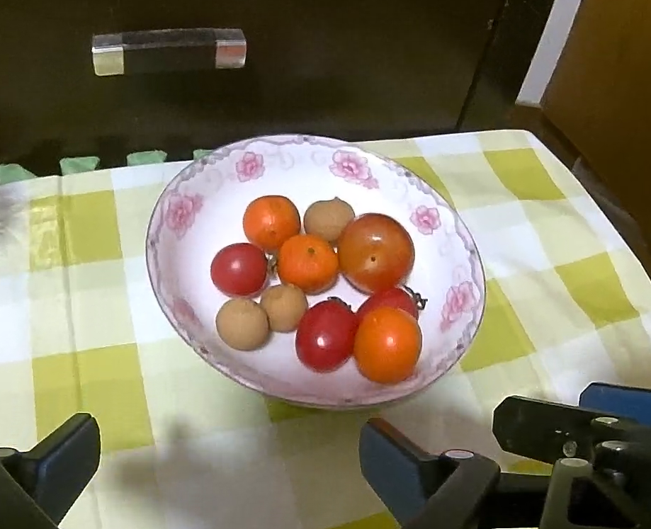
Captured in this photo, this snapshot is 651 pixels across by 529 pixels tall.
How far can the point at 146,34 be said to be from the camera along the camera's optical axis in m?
0.274

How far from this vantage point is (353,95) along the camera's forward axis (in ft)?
1.174

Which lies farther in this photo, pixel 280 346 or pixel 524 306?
pixel 524 306

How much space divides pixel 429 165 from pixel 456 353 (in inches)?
6.96

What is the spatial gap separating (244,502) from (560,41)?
3.123 ft

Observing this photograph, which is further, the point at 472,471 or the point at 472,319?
the point at 472,319

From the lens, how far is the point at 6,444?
7.79 inches

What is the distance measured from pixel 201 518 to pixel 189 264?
12.9 cm

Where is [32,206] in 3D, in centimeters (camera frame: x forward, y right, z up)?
(28.8, -17.7, 3.9)

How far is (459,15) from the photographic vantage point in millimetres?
329

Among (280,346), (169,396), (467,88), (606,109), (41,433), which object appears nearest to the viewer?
(41,433)

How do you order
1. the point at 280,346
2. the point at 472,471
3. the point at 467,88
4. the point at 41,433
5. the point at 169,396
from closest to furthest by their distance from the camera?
the point at 472,471 → the point at 41,433 → the point at 169,396 → the point at 280,346 → the point at 467,88

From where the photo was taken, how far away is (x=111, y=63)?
267mm

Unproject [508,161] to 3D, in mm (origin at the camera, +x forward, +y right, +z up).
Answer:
(406, 149, 84)

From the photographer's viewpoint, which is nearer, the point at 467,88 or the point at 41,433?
the point at 41,433

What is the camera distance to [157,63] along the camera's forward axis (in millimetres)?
278

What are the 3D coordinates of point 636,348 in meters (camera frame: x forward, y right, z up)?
(0.316, 0.216, -0.051)

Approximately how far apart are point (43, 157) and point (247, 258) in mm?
170

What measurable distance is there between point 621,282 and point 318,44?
269mm

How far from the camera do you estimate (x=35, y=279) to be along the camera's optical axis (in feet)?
0.847

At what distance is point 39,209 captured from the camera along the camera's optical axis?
287 millimetres

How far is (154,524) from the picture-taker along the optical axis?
196 millimetres

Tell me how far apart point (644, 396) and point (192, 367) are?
7.96 inches
